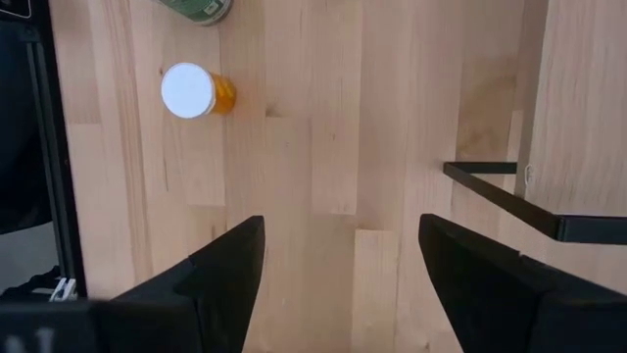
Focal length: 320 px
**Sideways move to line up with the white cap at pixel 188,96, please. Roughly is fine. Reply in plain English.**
To be in line with the white cap at pixel 188,96, the fingertips should slide 0.11 metres left.

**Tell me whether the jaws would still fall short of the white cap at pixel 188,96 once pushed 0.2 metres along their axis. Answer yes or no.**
no

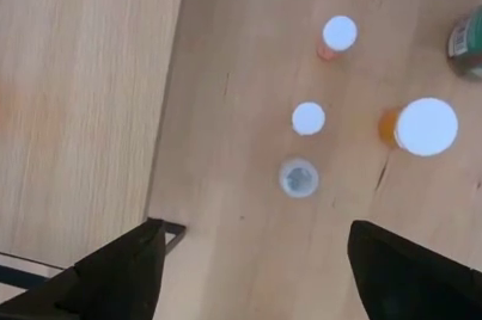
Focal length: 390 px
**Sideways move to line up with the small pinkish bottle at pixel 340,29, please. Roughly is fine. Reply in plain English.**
To be in line with the small pinkish bottle at pixel 340,29, the fingertips should slide 0.09 metres right.

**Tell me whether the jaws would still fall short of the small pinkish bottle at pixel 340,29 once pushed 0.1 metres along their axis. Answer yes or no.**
yes

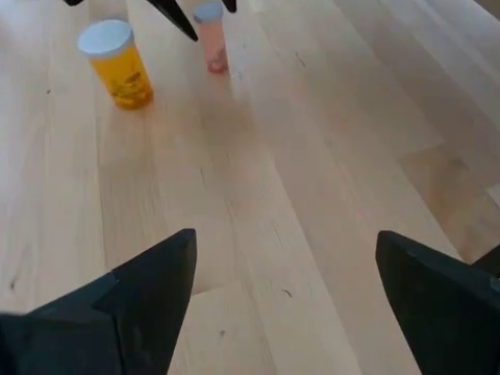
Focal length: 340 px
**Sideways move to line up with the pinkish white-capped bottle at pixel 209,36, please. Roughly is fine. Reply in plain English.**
To be in line with the pinkish white-capped bottle at pixel 209,36, the fingertips should slide 0.05 metres left.

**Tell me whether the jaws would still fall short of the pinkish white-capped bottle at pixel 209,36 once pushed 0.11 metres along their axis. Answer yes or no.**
yes

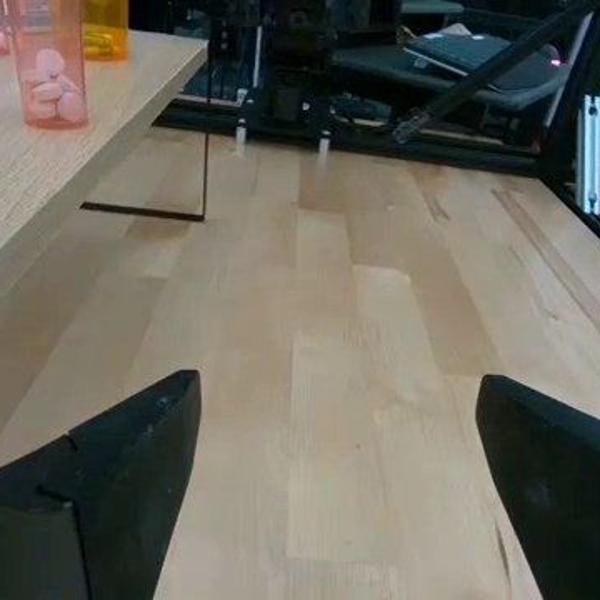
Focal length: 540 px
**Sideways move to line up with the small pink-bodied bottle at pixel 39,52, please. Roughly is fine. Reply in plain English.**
To be in line with the small pink-bodied bottle at pixel 39,52, the fingertips should slide 0.10 metres left.

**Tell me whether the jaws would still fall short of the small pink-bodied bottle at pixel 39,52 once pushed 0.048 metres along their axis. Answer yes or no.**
yes

